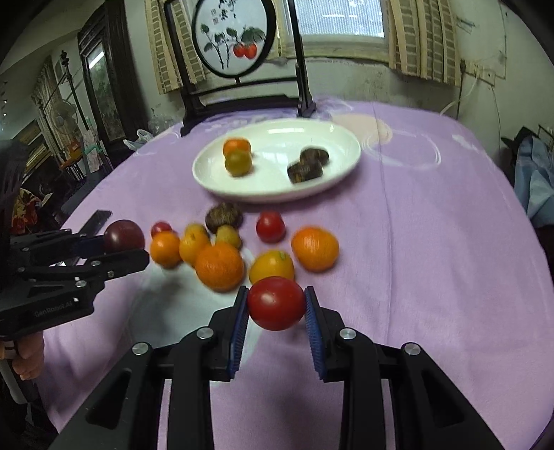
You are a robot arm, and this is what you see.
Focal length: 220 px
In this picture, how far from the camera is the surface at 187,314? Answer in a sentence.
The range from the camera to the surface at 187,314 is 0.179 m.
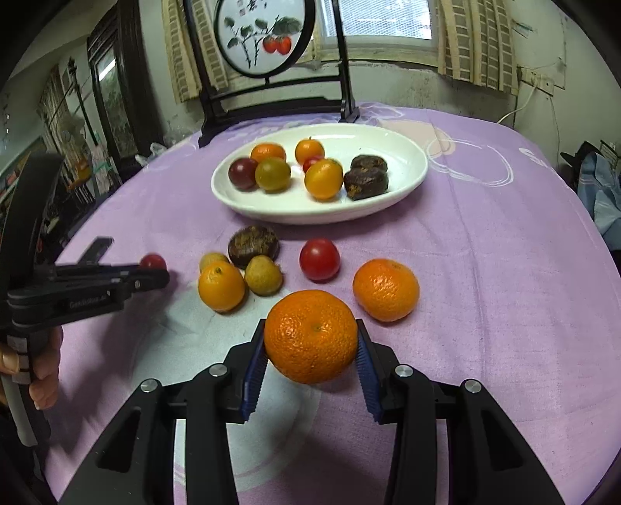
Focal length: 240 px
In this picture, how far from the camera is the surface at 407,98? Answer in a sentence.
The range from the camera to the surface at 407,98 is 0.786 m.
